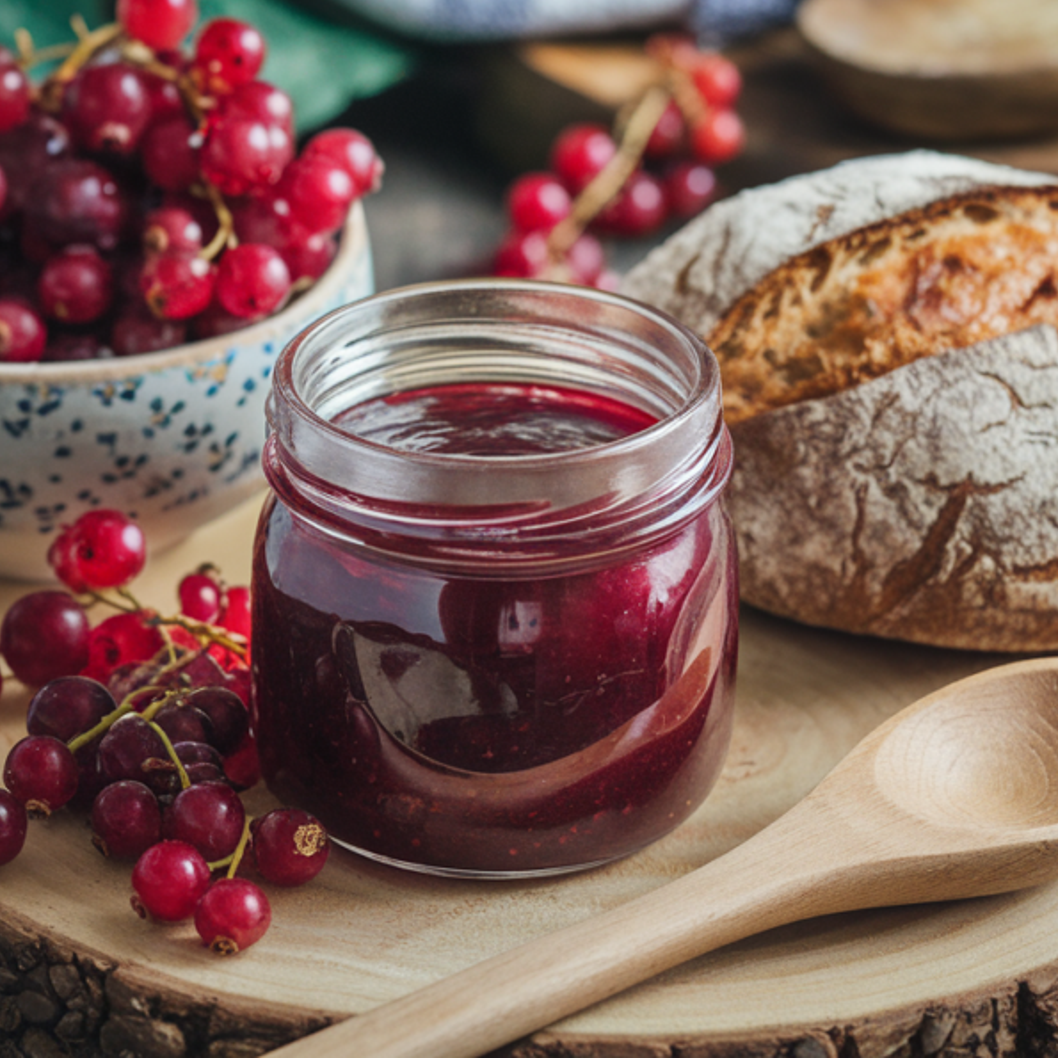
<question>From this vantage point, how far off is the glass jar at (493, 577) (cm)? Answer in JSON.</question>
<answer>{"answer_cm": 41.9}</answer>
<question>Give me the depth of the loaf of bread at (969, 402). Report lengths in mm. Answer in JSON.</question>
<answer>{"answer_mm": 477}</answer>
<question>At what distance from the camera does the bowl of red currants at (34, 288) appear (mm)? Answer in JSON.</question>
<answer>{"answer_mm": 495}</answer>
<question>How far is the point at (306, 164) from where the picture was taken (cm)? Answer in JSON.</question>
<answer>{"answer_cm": 49.4}</answer>
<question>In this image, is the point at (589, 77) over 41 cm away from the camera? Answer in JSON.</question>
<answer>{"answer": true}</answer>
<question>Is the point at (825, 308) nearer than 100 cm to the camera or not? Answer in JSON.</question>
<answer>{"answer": true}</answer>
